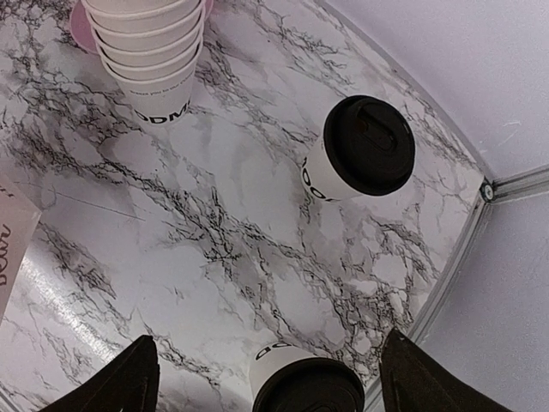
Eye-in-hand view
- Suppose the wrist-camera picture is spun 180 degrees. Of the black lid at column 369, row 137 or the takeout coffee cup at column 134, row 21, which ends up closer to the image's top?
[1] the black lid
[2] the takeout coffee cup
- [1] the black lid
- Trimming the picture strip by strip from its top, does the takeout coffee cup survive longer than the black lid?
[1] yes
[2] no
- [2] no
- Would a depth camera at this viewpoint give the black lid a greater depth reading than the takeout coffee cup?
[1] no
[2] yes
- [2] yes
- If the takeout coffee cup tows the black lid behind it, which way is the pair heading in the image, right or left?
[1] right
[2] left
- [2] left
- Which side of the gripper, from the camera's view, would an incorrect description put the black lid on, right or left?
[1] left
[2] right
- [1] left
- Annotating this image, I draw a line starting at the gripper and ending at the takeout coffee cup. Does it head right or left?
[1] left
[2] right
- [1] left
